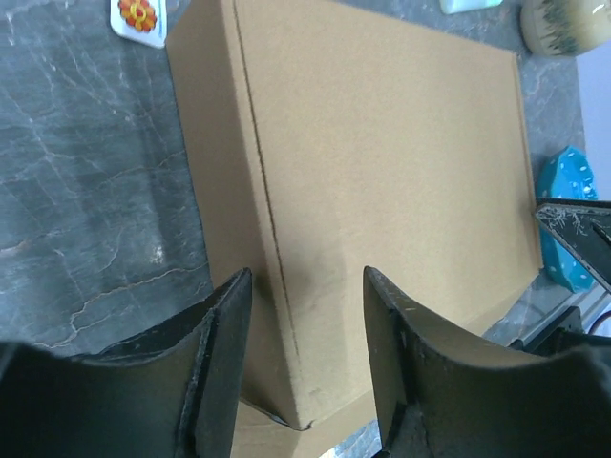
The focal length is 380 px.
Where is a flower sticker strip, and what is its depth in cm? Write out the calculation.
Pixel: (138, 21)
Endpoints: (111, 23), (166, 23)
Apparent size = 166 - 111 = 55 px
Actual size ≈ 2.6 cm
Depth = focal length · actual size / apparent size = 380 · 2.6 / 55 = 18.0 cm
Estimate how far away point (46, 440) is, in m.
0.04
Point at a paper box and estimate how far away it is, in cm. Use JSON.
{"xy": [355, 135], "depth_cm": 17.7}
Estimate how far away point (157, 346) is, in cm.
7.5
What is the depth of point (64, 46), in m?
0.16
